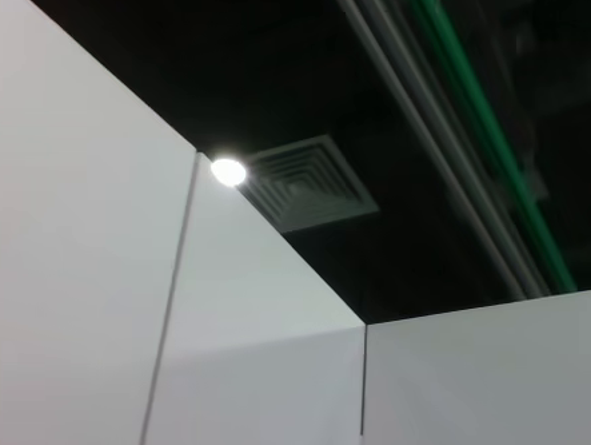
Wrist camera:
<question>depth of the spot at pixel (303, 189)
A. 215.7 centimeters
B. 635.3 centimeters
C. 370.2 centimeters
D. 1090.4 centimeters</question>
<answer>C.</answer>
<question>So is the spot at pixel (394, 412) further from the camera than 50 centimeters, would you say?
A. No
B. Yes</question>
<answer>B.</answer>
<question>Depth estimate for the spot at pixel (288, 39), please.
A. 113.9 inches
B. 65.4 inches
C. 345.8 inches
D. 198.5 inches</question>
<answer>A.</answer>
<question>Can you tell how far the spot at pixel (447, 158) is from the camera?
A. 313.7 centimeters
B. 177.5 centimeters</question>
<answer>A.</answer>
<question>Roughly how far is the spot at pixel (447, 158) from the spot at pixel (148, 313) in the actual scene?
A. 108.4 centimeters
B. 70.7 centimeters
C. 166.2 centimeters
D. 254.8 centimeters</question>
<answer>D.</answer>
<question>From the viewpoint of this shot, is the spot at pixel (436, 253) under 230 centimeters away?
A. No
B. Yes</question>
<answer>A.</answer>
